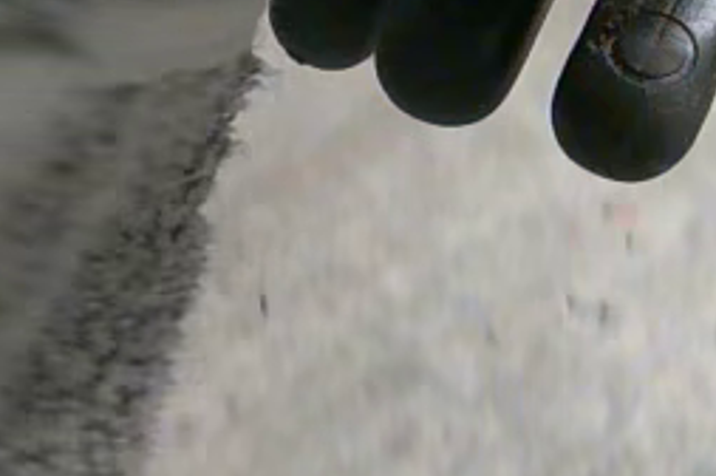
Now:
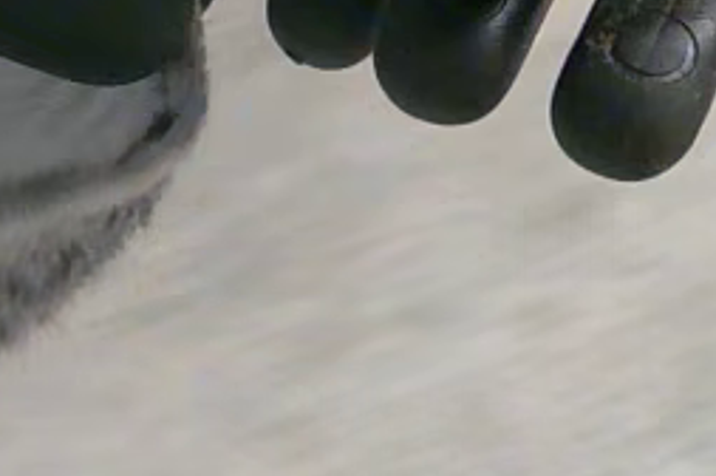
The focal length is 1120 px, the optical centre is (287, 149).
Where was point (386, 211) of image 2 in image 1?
out of view
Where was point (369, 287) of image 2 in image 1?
out of view
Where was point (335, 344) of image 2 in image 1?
out of view
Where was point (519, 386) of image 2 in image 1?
out of view
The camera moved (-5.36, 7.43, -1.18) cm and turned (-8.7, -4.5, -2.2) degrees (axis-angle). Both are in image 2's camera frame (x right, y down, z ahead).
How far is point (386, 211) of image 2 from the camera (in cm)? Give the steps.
Match in image 1: out of view, so can't triangulate
Depth by eye ~ 61.4 cm
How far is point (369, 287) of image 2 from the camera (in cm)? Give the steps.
Match in image 1: out of view, so can't triangulate
Depth by eye ~ 60.7 cm
